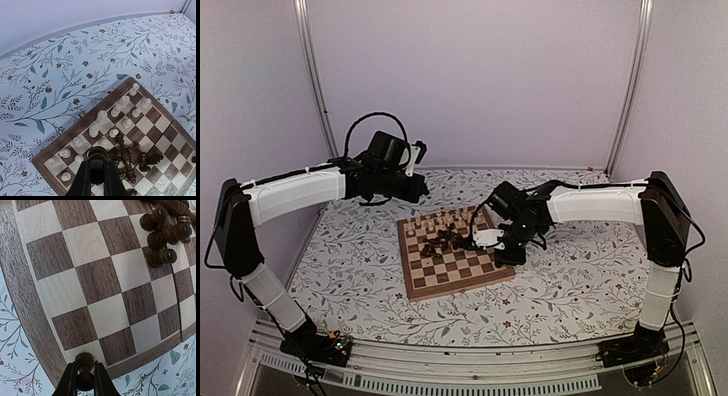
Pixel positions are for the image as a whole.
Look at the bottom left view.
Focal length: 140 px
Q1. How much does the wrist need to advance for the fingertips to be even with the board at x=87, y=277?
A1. Something like 3.9 cm.

